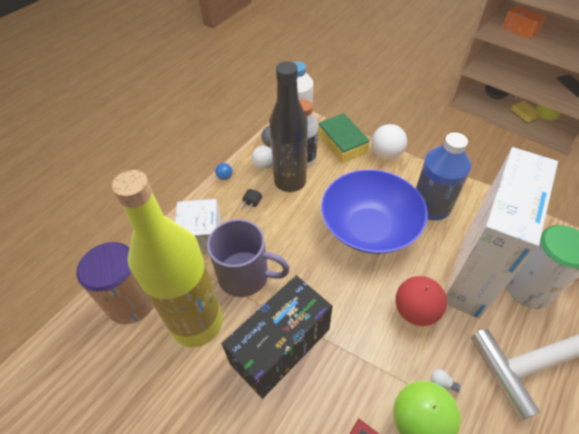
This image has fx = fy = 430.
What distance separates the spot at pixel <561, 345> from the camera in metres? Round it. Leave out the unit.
0.56
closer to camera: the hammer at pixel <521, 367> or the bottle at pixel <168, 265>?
bottle
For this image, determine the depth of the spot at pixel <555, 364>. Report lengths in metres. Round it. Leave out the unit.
0.55
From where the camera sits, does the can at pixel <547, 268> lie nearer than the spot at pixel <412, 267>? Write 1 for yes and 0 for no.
1
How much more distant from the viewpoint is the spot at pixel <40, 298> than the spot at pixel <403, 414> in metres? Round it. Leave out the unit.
1.02
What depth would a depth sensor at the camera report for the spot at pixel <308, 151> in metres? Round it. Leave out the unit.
0.76
